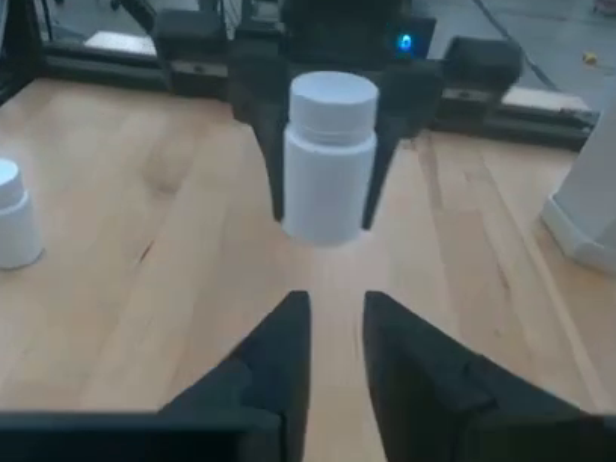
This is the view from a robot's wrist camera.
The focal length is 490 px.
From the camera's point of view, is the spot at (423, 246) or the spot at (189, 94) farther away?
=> the spot at (423, 246)
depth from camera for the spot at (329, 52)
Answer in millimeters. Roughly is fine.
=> 252mm
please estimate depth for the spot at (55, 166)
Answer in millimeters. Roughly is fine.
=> 452mm
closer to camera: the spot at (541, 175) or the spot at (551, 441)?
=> the spot at (551, 441)
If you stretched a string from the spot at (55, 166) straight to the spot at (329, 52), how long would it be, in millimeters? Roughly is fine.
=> 321mm
